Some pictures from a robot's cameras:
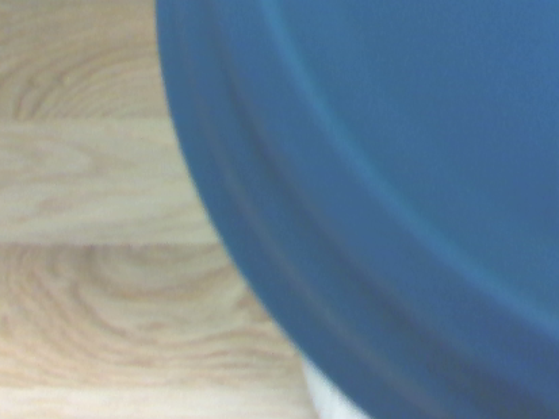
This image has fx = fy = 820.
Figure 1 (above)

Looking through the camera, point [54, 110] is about 319mm away.
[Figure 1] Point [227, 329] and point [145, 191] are 61mm apart.
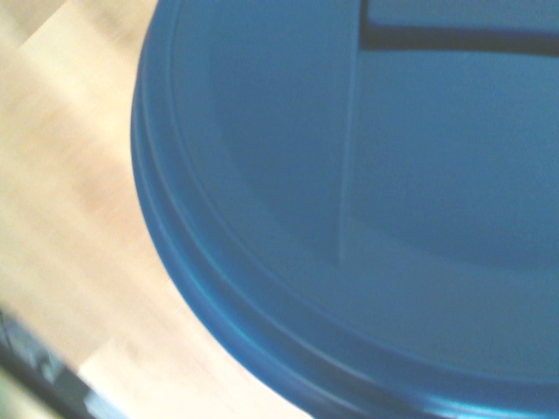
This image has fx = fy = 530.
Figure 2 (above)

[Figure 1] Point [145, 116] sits 316mm from the camera.
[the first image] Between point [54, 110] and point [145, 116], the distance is 34mm.
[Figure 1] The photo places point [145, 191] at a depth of 306mm.
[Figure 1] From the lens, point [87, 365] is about 286mm away.
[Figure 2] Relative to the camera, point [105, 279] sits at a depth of 433mm.
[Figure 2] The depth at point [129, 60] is 399mm.
